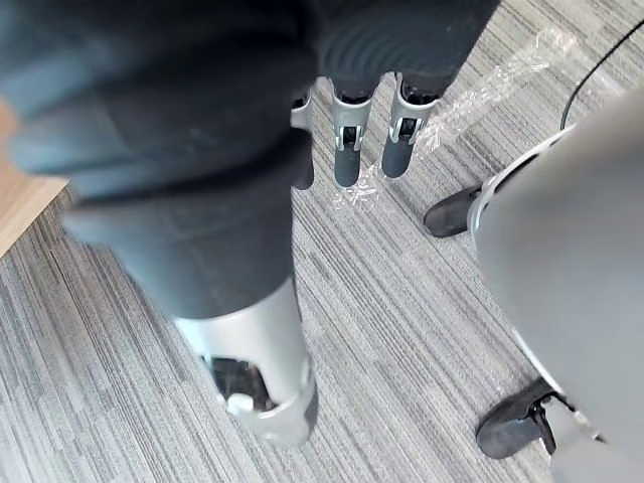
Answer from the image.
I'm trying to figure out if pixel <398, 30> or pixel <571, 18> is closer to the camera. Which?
Pixel <398, 30>

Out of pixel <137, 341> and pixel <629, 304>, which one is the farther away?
Pixel <137, 341>

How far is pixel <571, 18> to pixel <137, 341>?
~1114 mm

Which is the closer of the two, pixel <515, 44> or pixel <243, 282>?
Pixel <243, 282>

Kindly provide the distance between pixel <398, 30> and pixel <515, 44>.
~673 mm

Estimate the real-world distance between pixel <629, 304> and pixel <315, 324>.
~534 mm

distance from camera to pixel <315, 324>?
~619 mm

